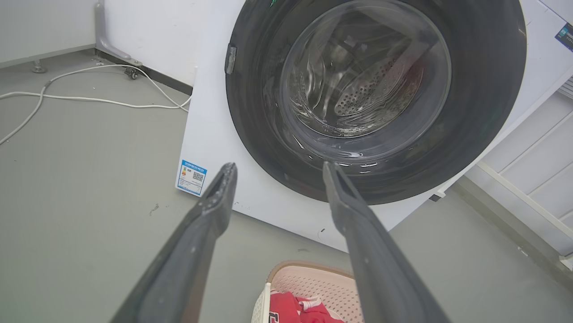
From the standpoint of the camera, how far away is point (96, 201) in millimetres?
547

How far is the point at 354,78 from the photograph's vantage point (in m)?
0.451

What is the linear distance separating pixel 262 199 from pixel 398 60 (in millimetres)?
459

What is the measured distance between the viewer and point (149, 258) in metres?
0.498

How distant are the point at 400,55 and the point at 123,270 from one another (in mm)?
714

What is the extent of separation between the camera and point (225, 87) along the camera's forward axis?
0.443 m

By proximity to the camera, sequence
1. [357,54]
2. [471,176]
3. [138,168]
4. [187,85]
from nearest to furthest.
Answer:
1. [357,54]
2. [138,168]
3. [187,85]
4. [471,176]

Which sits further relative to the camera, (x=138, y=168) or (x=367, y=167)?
(x=138, y=168)

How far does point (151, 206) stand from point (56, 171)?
267mm

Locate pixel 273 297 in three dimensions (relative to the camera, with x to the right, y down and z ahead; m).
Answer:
(-0.025, 0.308, 0.466)

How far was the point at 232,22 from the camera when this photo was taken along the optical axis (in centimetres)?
37.5

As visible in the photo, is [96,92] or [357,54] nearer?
[357,54]

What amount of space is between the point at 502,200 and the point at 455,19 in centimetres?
165.9

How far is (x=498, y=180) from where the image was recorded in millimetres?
1394

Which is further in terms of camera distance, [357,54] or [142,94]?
[142,94]

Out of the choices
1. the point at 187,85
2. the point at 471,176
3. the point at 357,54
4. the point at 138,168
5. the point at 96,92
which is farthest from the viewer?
the point at 471,176

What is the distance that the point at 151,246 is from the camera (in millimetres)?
519

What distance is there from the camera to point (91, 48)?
100.1 centimetres

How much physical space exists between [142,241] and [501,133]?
0.825 meters

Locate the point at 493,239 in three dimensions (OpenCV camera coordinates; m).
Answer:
(1.177, 0.482, 1.188)

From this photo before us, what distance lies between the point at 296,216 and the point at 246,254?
0.553 feet

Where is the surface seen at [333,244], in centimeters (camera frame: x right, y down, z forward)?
(15.1, 28.2, 68.7)

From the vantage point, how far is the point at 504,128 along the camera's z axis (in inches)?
16.45
